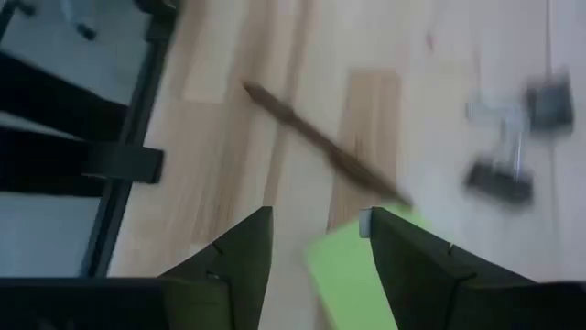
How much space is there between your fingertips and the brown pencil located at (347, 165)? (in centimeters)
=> 9.0cm.
